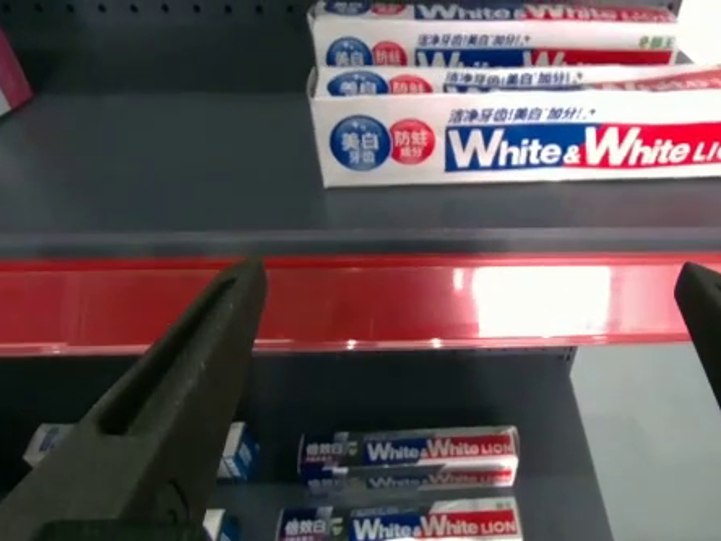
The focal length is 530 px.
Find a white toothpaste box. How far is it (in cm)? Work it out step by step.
Position in the image: (499, 33)
Edge pixels: (312, 34), (674, 34)
Size in pixels = 674 - 312 = 362 px
Physical size ≈ 20.7 cm
Distance from the camera = focal length · physical size / size in pixels = 530 · 20.7 / 362 = 30.3 cm
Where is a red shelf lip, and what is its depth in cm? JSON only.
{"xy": [20, 307], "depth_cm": 21.6}
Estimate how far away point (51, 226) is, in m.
0.23
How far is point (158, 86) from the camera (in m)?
0.34
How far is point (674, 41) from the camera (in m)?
0.31
